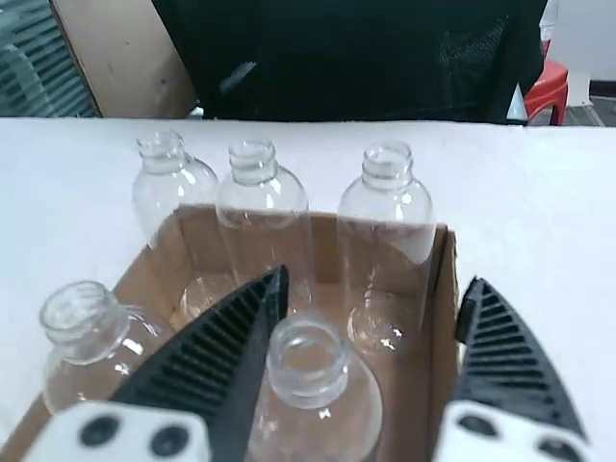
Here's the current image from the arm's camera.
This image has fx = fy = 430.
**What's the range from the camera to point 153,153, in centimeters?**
19.0 cm.

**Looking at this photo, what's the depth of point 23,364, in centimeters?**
24.2 cm.

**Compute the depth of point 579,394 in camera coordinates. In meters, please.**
0.215 m.

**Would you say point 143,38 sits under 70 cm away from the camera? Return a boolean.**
False

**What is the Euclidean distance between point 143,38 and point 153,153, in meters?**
1.075 m.

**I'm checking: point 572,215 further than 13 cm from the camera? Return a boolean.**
True

